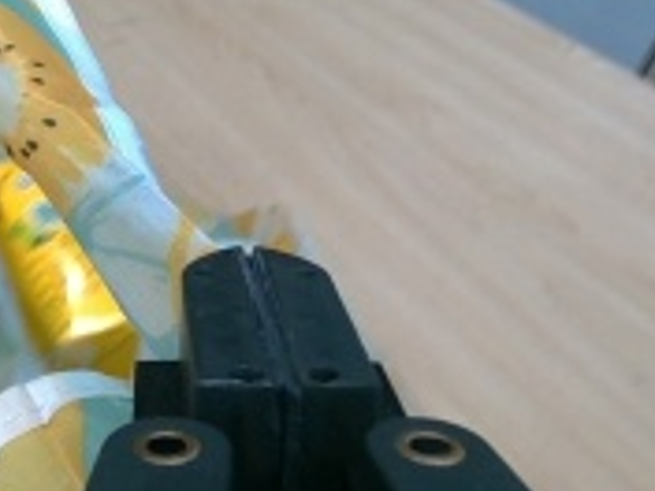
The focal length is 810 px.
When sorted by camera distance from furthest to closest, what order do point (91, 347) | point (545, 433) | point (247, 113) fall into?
point (247, 113), point (545, 433), point (91, 347)

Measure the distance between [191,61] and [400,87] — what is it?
12.6 cm

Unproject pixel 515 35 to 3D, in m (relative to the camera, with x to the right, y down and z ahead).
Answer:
(0.125, -0.144, 0.591)

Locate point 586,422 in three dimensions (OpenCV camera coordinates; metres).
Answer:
(0.097, 0.068, 0.333)

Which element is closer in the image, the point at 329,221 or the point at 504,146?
the point at 329,221

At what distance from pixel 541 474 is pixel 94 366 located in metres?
0.199

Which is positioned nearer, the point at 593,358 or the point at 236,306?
the point at 236,306

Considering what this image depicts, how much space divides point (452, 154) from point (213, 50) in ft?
0.501

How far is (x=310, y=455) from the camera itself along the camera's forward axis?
8.0cm

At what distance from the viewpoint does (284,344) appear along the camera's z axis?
0.089m

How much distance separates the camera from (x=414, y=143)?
0.457 m

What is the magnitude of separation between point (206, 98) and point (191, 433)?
0.388 metres

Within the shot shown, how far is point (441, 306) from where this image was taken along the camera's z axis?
362mm

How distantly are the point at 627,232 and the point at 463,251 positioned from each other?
96 mm

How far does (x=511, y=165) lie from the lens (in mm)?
462

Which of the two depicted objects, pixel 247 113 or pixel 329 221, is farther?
pixel 247 113

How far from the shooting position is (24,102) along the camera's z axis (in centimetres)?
13.2

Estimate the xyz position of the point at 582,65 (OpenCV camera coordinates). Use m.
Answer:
(0.165, -0.120, 0.579)

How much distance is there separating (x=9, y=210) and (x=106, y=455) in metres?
0.130

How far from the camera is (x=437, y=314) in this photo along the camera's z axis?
35.7cm

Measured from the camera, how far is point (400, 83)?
50.4 cm

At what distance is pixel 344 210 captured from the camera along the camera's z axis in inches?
15.61

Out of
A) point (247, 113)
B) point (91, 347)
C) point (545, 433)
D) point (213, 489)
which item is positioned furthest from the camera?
point (247, 113)
